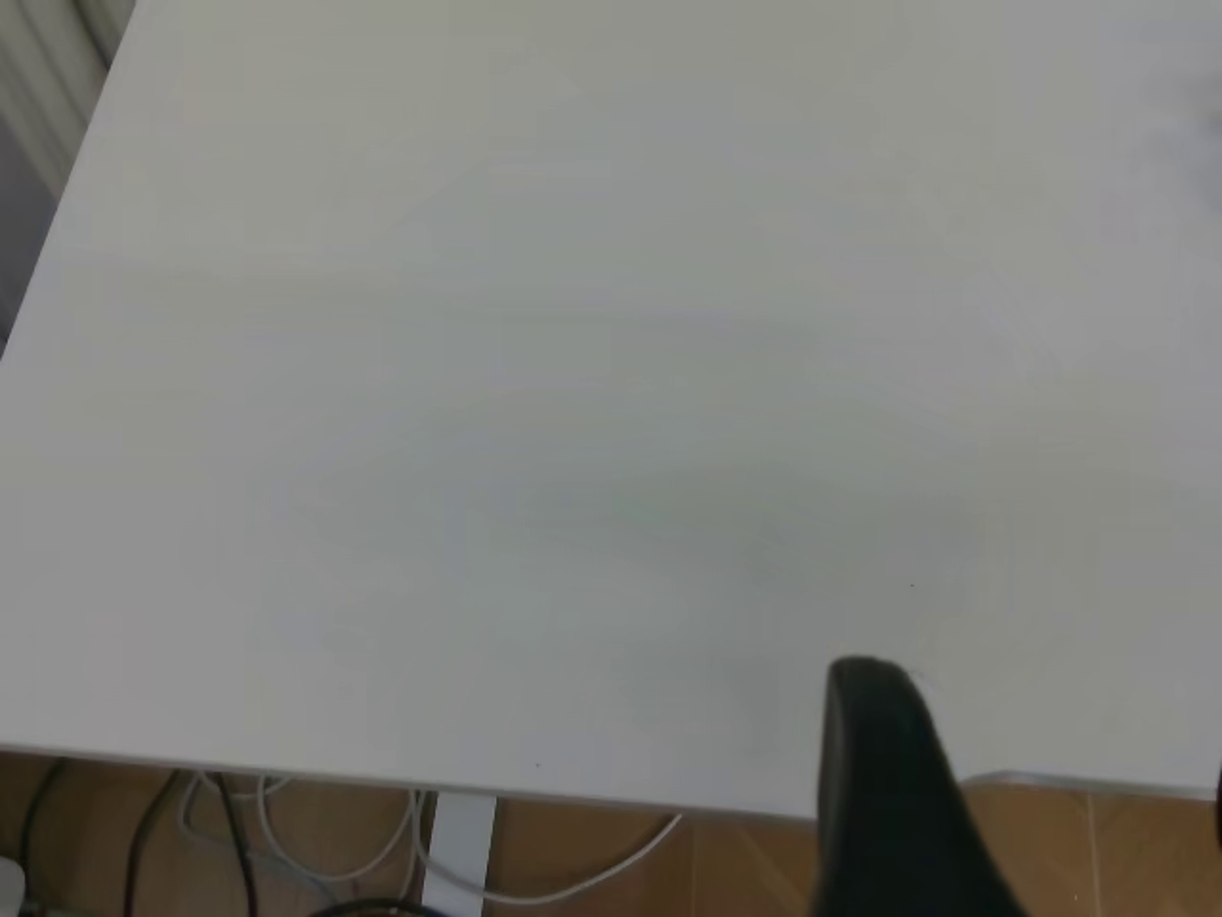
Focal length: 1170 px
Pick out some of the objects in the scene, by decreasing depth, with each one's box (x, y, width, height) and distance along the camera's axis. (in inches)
- black cable: [19, 758, 50, 142]; 51.4 in
- black cable: [122, 770, 59, 147]; 49.9 in

